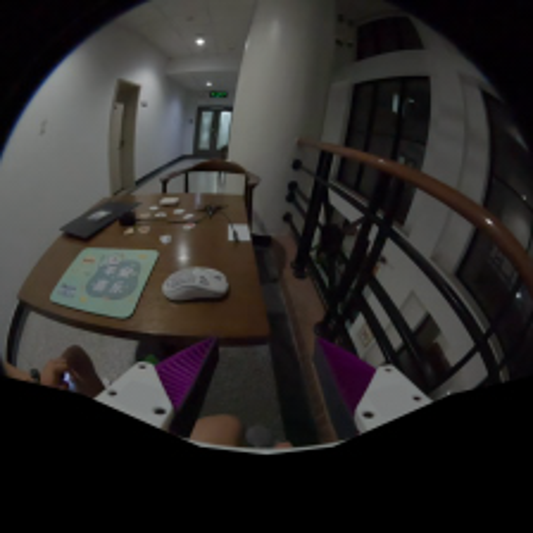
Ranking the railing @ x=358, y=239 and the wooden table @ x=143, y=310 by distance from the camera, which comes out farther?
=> railing
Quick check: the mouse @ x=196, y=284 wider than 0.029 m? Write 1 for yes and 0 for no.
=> 1
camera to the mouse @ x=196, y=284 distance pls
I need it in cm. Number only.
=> 34.7
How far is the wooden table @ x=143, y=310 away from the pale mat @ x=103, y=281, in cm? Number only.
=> 14.1
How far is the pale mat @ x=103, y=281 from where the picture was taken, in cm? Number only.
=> 33.9
